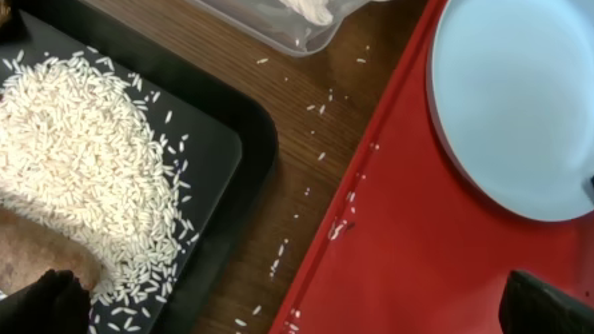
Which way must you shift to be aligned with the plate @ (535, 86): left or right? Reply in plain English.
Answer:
The plate @ (535, 86) lies to the gripper's right.
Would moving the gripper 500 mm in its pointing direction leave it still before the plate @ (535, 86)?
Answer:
no
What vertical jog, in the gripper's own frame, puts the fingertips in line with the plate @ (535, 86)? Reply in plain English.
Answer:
It's 31 mm down.
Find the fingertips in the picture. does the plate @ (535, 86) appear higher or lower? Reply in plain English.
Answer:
In the picture, the plate @ (535, 86) appears higher than the fingertips.
